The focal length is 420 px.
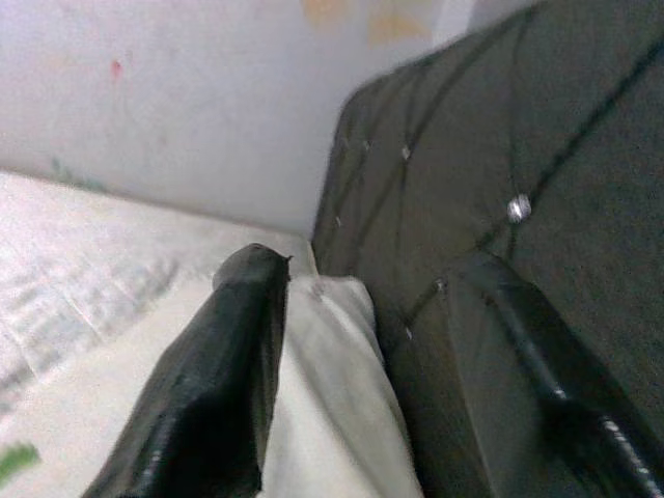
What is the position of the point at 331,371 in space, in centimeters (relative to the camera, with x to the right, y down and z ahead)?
(-0.1, 10.5, 34.8)

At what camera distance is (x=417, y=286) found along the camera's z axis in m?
0.44

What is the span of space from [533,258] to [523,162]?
0.08 meters

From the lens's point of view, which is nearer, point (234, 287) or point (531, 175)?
point (234, 287)

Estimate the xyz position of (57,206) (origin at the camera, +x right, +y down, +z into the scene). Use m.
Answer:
(-0.726, -0.098, 1.113)

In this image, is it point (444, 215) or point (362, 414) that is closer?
point (362, 414)

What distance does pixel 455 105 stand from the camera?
453 mm

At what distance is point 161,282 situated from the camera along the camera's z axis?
2.689ft

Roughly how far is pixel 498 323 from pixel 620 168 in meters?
0.20

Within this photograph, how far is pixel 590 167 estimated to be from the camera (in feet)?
0.79

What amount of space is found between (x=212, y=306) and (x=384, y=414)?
288mm

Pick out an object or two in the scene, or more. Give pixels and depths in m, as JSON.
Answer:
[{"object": "headboard", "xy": [498, 157], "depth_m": 0.336}]

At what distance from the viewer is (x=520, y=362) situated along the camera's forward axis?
6.5 centimetres

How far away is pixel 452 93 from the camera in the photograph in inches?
18.51

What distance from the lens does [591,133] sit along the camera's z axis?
0.802 ft

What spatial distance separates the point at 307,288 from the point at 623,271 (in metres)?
0.36

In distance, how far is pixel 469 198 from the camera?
1.209 feet

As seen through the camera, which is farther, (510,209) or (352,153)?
(352,153)
